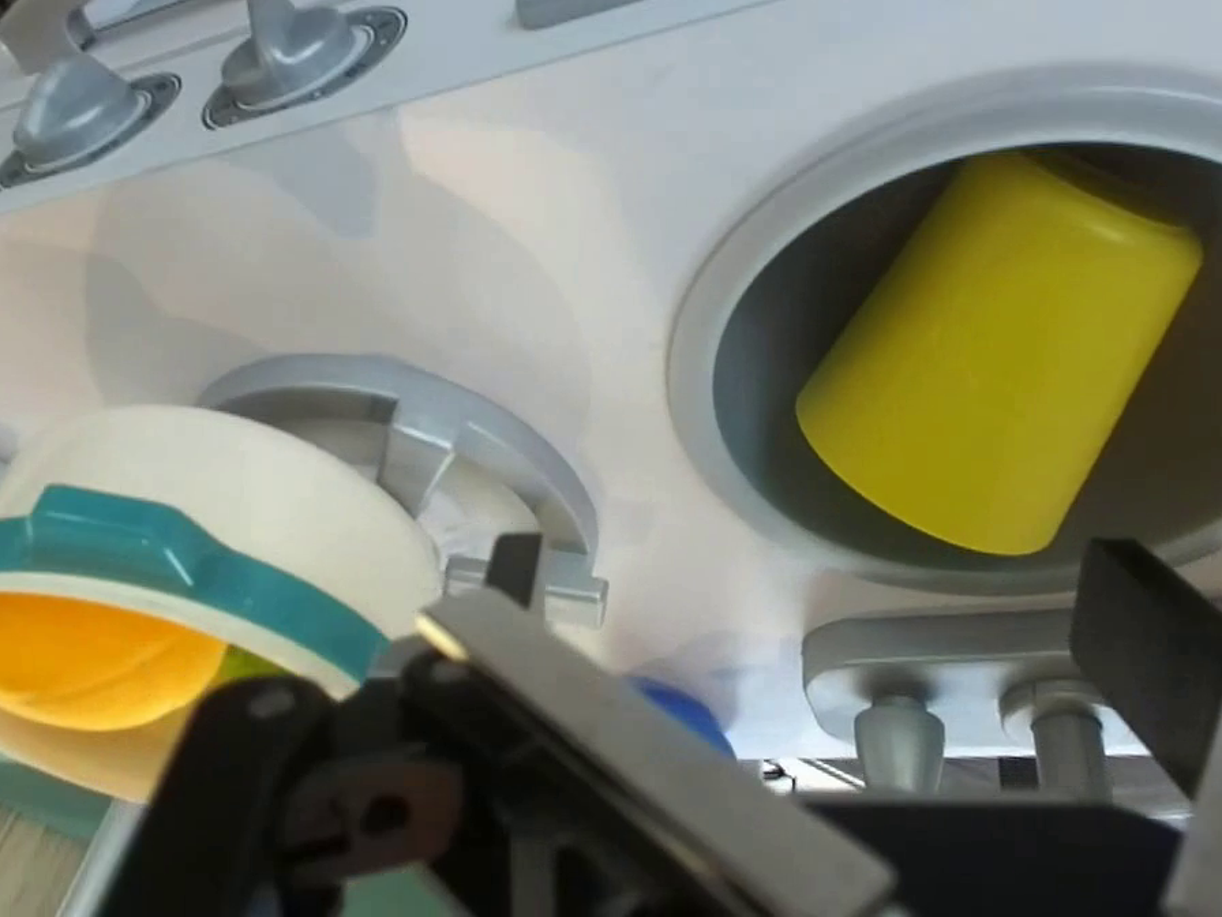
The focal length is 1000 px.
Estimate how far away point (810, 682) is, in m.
0.319
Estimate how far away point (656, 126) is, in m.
0.198
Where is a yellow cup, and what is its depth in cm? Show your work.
Location: (1004, 358)
Endpoints: (894, 519), (1099, 176)
Span in the image = sqrt((1099 - 894)^2 + (519 - 176)^2) = 400 px
Actual span ≈ 9.4 cm
Distance from the camera = focal length * actual span / span in the image = 1000 * 9.4 / 400 = 23.5 cm
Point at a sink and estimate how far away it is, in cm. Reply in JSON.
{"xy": [694, 360], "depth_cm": 24.2}
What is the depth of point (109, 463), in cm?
22.2
